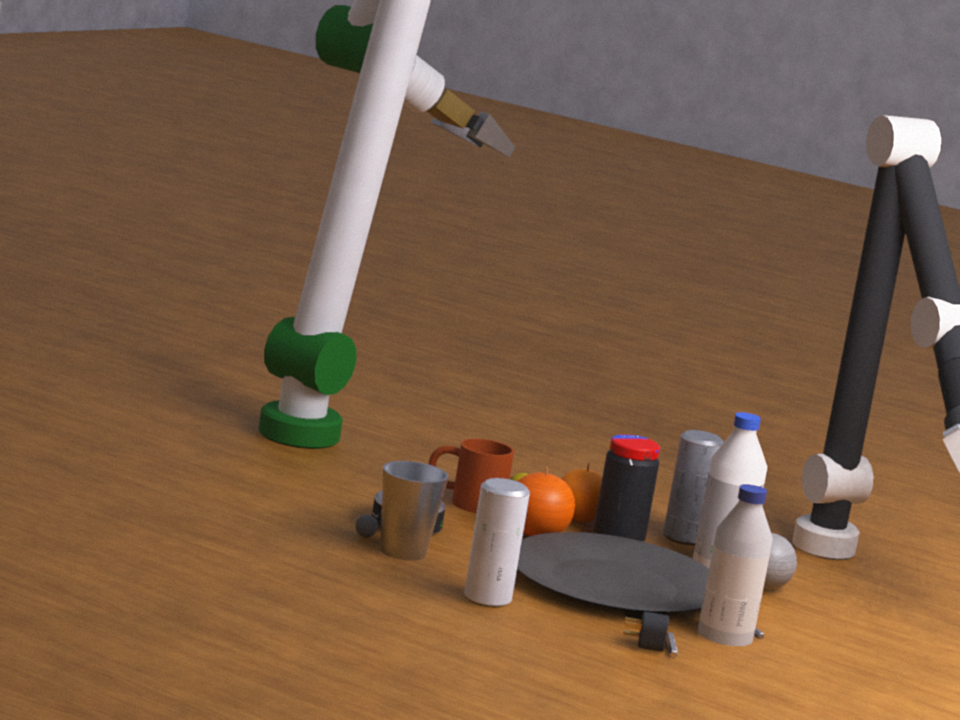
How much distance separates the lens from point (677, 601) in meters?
2.70

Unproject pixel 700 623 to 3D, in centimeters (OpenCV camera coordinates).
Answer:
(24.3, 29.0, 263.2)

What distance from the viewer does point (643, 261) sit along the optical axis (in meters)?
4.60

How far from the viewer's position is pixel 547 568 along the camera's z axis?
2.75m

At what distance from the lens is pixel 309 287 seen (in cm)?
306.4

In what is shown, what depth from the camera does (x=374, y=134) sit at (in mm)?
3037

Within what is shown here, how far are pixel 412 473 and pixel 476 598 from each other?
0.21 meters

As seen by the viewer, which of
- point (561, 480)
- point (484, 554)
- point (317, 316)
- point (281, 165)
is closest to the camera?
point (484, 554)

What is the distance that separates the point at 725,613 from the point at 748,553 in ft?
0.24

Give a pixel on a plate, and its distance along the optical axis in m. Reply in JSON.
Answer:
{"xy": [614, 571], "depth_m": 2.781}

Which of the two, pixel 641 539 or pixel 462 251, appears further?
pixel 462 251

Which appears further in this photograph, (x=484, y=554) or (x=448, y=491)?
(x=448, y=491)

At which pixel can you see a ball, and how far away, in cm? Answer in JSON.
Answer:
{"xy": [366, 526], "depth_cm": 276.0}

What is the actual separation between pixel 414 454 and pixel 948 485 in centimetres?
79.2

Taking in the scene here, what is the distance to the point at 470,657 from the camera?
96.82 inches

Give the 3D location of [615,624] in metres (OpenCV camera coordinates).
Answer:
(0.148, 0.290, 2.621)

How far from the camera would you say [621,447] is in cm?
286.2

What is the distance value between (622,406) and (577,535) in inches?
27.42

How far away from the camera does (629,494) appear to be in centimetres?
286.7
